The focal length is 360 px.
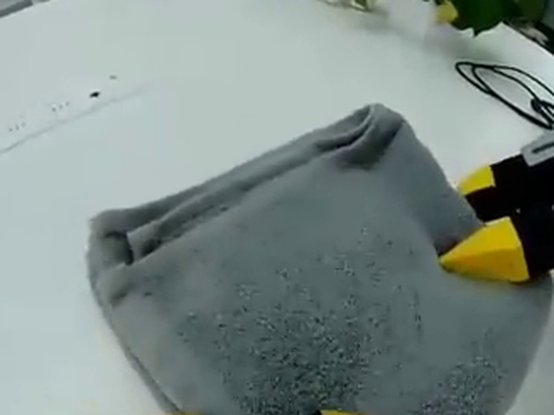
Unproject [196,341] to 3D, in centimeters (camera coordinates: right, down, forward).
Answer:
(-3.0, 5.0, 12.5)

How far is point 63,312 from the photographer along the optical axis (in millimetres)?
143

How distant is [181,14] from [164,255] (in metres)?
0.453

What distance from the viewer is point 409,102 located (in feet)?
1.119

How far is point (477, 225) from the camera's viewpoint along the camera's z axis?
0.173 m

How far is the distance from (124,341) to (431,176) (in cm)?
17.5

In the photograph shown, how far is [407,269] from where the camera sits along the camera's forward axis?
0.524 feet

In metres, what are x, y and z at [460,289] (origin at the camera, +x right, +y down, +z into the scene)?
(0.087, 0.036, 0.150)

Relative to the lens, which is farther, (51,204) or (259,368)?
(51,204)

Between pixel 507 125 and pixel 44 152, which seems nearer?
pixel 44 152

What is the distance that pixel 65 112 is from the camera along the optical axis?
0.259 meters

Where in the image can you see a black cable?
(507,97)

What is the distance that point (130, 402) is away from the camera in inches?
4.78

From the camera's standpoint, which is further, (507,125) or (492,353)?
(507,125)

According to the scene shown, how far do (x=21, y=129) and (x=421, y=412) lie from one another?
0.332 meters

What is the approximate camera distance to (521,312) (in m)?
0.136

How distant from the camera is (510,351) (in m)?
0.124

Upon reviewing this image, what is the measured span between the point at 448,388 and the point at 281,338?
7.0 cm
